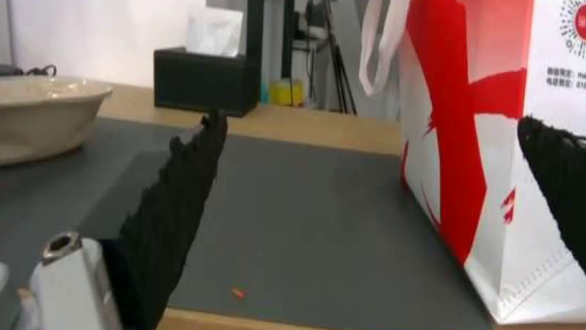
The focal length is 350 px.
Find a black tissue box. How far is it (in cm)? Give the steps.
Location: (192, 81)
Edge pixels: (154, 75), (259, 88)
Span in pixels = sqrt((259 - 154)^2 + (88 - 75)^2) = 106 px
Real span: about 23.0 cm
Distance from the camera = focal length * real span / span in pixels = 350 * 23.0 / 106 = 75.9 cm
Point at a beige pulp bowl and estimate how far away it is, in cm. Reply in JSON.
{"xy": [46, 113], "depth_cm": 43.3}
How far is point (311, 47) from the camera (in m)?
2.20
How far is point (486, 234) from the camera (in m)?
0.29
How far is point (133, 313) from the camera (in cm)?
7.2
